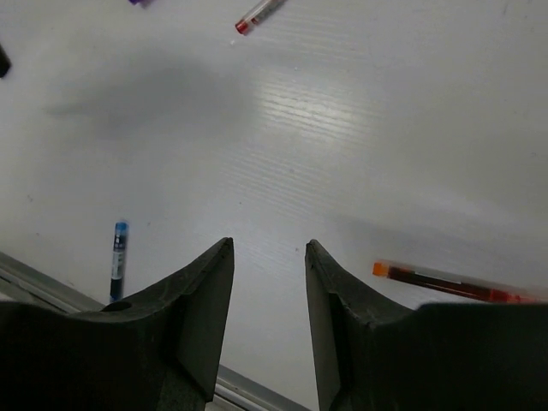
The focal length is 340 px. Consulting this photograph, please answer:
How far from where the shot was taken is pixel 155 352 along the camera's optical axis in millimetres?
60

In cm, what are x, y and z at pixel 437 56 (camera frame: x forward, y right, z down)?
(21.3, 10.0, -9.4)

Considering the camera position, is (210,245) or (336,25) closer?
(336,25)

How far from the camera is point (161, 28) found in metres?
0.277

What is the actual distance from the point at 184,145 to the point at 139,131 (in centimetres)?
4.9

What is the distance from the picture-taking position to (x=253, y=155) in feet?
0.877

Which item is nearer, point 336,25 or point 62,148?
point 336,25

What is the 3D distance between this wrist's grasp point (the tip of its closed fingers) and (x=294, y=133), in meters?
0.127

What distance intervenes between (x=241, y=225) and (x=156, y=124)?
0.384ft

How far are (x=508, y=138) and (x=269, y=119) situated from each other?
16.1 centimetres

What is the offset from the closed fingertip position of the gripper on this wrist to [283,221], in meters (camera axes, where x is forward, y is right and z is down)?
(0.118, 0.008, -0.005)

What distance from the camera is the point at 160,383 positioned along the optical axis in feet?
0.214

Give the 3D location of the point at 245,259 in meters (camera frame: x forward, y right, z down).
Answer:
(0.286, -0.031, 0.047)

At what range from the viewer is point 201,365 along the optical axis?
92mm

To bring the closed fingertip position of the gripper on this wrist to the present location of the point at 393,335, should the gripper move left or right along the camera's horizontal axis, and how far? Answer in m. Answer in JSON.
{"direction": "right", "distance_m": 0.019}

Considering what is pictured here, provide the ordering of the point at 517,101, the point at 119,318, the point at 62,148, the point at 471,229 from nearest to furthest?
1. the point at 119,318
2. the point at 517,101
3. the point at 471,229
4. the point at 62,148

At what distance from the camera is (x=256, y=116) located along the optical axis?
261 millimetres

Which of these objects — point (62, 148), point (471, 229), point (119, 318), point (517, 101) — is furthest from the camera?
point (62, 148)

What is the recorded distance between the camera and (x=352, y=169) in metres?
0.243

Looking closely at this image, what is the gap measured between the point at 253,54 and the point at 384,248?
0.175m

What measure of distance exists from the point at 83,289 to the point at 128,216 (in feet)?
0.374

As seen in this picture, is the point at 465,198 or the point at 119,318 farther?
the point at 465,198

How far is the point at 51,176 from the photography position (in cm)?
35.1

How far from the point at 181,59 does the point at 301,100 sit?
11.0 centimetres

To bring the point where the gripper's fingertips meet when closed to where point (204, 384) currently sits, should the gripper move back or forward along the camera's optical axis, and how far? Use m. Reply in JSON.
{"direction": "back", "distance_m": 0.054}

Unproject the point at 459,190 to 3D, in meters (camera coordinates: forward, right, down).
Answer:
(0.221, 0.118, -0.008)

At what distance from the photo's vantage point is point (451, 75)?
21.2 centimetres
